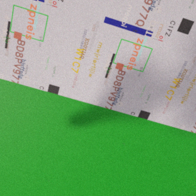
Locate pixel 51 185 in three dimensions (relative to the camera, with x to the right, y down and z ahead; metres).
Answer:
(-0.037, 0.069, 0.199)

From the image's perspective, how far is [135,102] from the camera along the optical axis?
161mm

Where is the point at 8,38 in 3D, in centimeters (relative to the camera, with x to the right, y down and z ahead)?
(-5.0, -3.3, 14.4)

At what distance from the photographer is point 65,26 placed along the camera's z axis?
14.0 cm

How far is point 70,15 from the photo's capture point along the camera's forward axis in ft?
0.449

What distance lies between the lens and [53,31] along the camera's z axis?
0.141 metres

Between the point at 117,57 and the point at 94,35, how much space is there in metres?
0.018

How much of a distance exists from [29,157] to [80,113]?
0.178 ft

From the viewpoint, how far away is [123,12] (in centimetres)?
13.5

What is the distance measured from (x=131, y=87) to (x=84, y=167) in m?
0.074

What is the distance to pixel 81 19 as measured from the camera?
0.452ft

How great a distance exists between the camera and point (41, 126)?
0.566 ft

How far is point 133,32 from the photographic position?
0.140 metres

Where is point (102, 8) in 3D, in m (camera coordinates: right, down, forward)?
(0.003, -0.047, 0.134)

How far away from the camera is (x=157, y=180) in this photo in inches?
7.60
